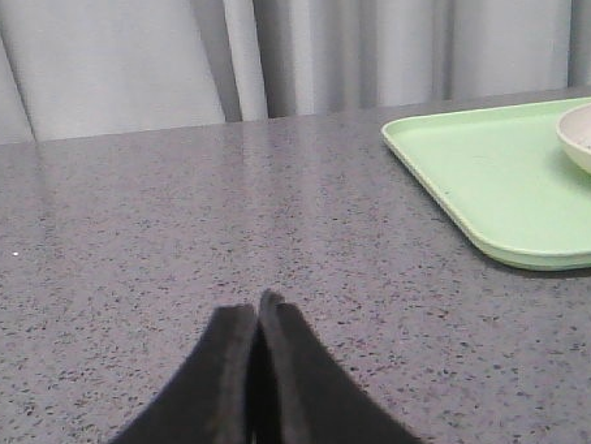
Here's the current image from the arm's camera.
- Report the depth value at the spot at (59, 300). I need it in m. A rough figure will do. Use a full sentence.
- In this image, the depth of the spot at (59, 300) is roughly 0.33 m.
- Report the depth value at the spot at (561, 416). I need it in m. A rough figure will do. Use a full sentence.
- In this image, the depth of the spot at (561, 416) is roughly 0.23 m.
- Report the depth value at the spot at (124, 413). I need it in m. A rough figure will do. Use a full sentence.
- In this image, the depth of the spot at (124, 413) is roughly 0.25 m.
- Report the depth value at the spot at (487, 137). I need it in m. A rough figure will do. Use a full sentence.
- In this image, the depth of the spot at (487, 137) is roughly 0.53 m.
